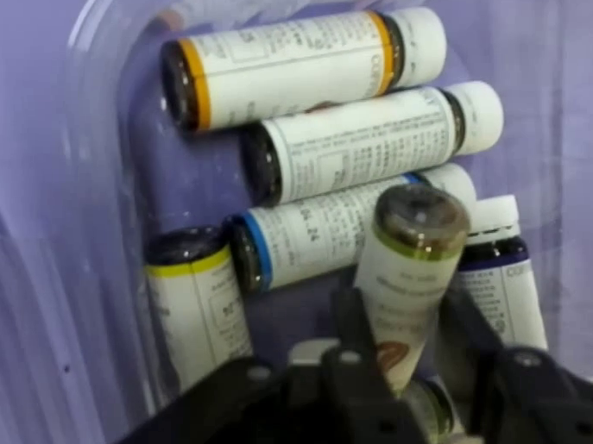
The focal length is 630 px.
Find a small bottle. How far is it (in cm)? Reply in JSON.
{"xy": [261, 71], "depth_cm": 16.3}
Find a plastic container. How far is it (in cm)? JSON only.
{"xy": [560, 18], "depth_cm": 22.2}
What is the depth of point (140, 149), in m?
0.179
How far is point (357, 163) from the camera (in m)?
0.179
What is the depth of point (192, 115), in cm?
16.3
